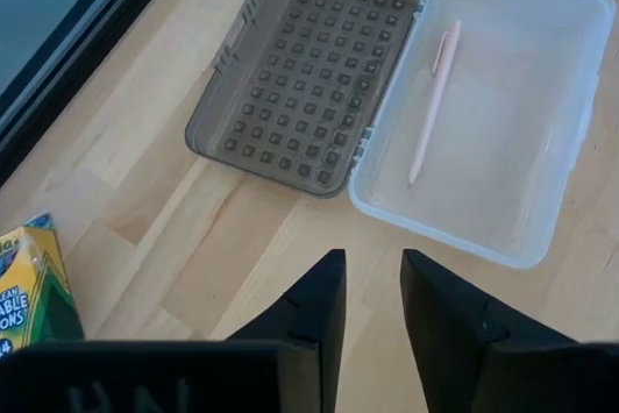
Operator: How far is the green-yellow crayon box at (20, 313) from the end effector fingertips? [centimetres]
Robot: Around 29.3 centimeters
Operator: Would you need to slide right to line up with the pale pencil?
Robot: Yep
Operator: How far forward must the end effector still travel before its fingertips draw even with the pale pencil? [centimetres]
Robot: Around 24.3 centimeters
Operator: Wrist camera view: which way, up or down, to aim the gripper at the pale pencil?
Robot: Up
